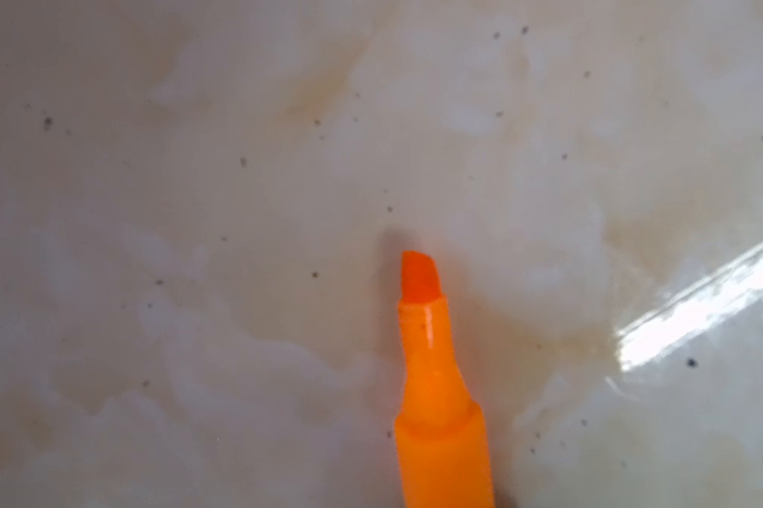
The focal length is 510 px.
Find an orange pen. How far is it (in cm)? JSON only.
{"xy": [440, 419], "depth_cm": 7.9}
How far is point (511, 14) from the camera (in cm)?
7.9
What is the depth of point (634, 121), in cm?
8.1
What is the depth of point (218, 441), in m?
0.096
